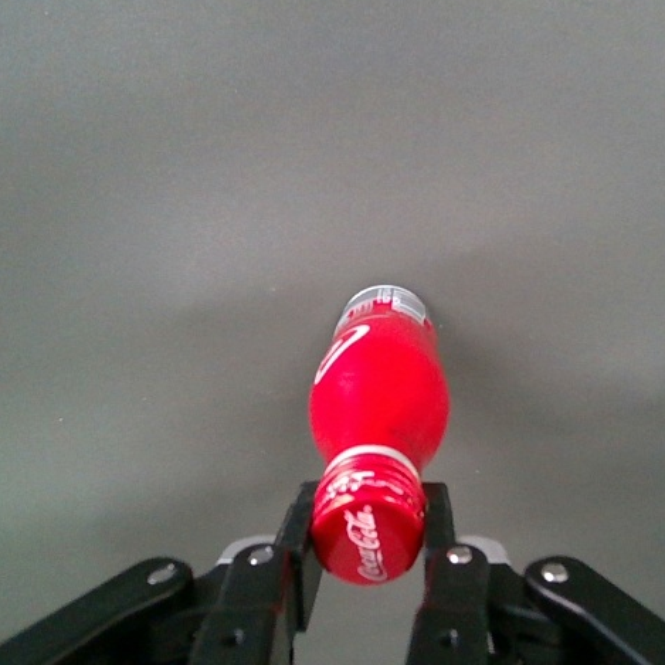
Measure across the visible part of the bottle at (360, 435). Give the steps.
True size ≈ 4.4 cm
Endpoints: (312, 435), (444, 435)
Size in pixels = 444 - 312 = 132 px
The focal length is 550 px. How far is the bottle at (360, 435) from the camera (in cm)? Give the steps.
Depth = focal length × true size / size in pixels = 550 × 4.4 / 132 = 18.3 cm
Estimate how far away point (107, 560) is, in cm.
34.2
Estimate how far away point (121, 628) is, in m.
0.09
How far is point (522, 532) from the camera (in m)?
0.35
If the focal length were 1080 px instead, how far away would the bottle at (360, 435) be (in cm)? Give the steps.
Depth = focal length × true size / size in pixels = 1080 × 4.4 / 132 = 36.0 cm
